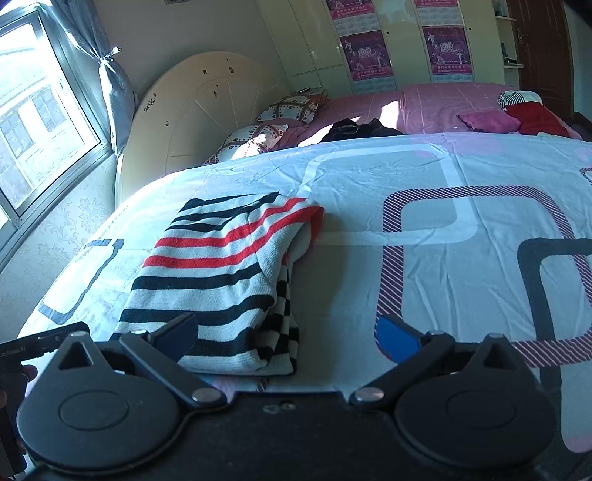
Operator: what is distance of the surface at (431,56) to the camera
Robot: Maybe 1698 millimeters.
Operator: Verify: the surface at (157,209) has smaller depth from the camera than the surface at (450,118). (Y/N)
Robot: Y.
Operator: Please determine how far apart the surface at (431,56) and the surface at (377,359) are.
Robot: About 2579 millimeters, straight-line.
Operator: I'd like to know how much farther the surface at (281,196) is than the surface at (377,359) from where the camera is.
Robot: 159 millimeters farther.
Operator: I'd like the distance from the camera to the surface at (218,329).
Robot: About 233 millimeters.
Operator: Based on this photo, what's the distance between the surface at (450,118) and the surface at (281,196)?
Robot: Roughly 1097 millimeters in a straight line.
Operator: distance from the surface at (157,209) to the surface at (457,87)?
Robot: 1875 millimeters
